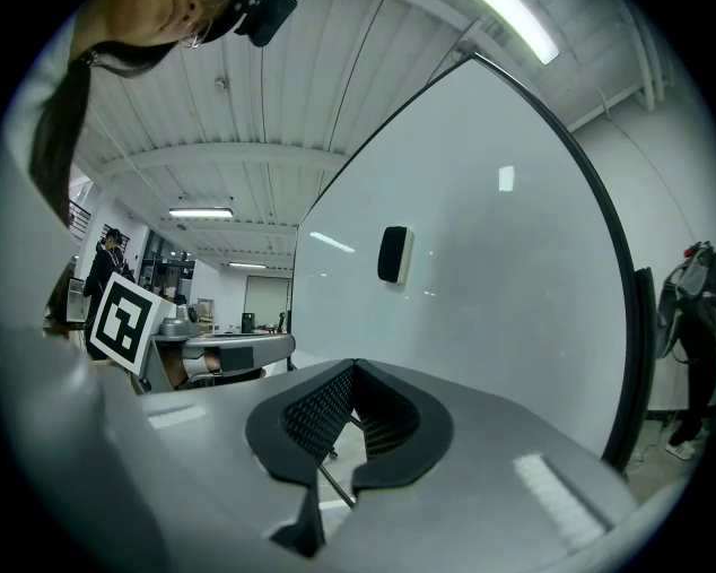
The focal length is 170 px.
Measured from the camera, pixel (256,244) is 365.9 centimetres away.
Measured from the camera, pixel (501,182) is 18.1 centimetres away.
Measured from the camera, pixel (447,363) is 24.0 centimetres away.
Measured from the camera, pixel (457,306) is 23.8 centimetres away.
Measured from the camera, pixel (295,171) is 175.2 centimetres away.
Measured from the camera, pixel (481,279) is 21.1 centimetres away.
